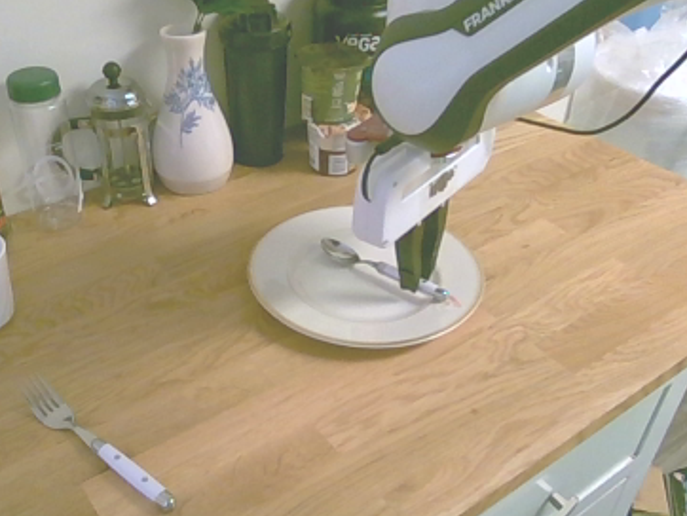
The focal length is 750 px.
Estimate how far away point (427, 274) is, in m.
0.794
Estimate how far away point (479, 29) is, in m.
0.466
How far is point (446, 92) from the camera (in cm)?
49.8
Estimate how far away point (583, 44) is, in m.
0.545
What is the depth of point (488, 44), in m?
0.465
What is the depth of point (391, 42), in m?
0.522
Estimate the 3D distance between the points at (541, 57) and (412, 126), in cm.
10.3
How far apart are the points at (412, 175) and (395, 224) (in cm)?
4.7
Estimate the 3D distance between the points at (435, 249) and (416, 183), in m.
0.118
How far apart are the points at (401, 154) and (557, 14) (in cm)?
24.3
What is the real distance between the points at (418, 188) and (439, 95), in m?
0.191
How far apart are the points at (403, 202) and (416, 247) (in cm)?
8.5
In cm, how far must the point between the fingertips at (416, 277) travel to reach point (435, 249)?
3.9
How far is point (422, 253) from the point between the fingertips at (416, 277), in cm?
4.7
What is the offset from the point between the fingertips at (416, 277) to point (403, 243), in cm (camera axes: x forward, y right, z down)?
-4.3, -2.3, -3.5
